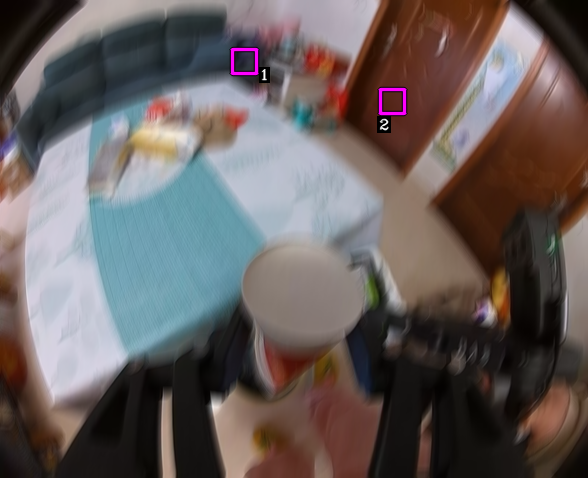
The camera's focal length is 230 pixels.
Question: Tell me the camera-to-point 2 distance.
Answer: 1.55 metres

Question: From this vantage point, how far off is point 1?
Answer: 1.32 metres

